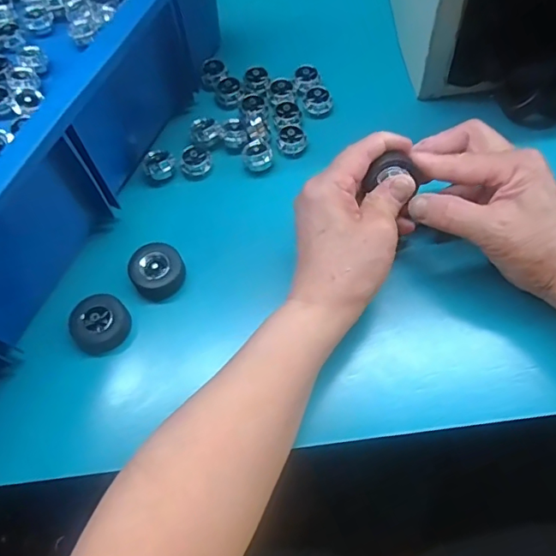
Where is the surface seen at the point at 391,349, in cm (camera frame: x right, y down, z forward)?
(7.7, 4.9, 33.8)

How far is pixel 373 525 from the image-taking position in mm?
513

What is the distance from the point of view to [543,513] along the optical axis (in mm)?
483

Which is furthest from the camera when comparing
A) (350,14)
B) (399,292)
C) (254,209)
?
(350,14)

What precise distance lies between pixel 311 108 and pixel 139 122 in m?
0.141

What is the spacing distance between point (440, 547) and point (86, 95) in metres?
0.511

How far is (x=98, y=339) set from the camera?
347mm

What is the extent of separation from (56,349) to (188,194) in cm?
15.3

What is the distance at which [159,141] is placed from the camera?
1.425ft

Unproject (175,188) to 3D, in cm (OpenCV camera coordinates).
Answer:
(-8.2, -7.1, 41.6)

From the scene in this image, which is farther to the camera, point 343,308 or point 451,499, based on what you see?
point 451,499

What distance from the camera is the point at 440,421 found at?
31.9cm

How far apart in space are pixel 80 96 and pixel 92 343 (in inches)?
6.15

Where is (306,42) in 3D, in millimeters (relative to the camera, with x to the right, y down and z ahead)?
(27, -216, 480)

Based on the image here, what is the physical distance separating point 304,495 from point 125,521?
32.6 centimetres

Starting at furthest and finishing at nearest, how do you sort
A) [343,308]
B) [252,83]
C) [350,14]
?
[350,14] > [252,83] > [343,308]

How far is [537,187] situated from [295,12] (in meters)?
0.319

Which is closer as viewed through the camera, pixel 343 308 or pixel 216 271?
pixel 343 308

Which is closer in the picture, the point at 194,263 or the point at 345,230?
the point at 345,230

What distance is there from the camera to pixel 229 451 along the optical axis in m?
0.263

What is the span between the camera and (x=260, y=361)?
28.5 cm

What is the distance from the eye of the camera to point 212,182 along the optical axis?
0.415 meters

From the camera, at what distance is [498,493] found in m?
0.504
